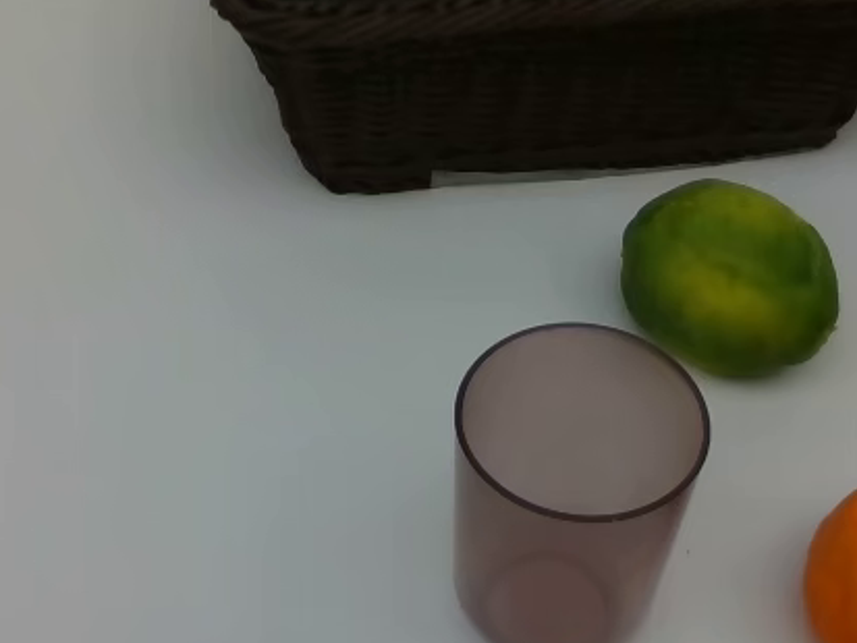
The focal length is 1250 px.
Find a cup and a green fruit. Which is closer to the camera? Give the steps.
Cup: pixel (573, 494), depth ≈ 36.2 cm
Green fruit: pixel (731, 276), depth ≈ 43.2 cm
Compare the depths: 36.2 < 43.2
Closer to the camera: cup
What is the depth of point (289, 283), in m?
0.49
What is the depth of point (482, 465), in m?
0.34
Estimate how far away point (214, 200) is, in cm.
51.4
